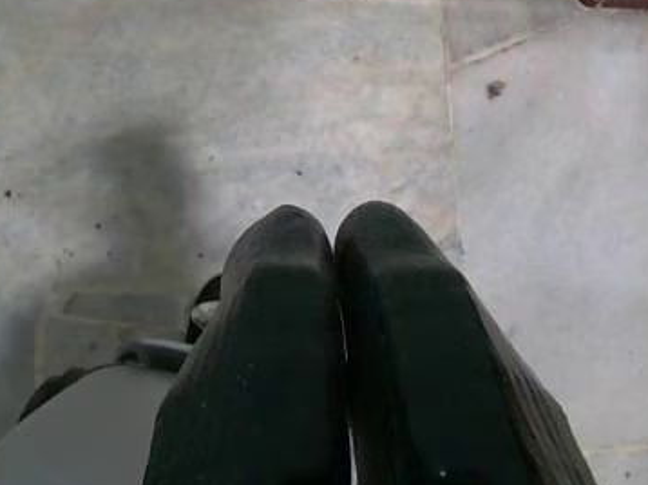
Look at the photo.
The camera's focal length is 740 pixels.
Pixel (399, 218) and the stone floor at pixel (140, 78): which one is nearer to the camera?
Pixel (399, 218).
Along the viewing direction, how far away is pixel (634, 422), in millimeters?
701 millimeters.
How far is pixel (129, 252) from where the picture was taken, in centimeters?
66.0 centimeters.
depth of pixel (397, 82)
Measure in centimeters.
68.1 centimeters.
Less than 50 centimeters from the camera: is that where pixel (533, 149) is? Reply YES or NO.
NO.
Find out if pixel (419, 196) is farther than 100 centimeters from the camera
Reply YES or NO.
NO.
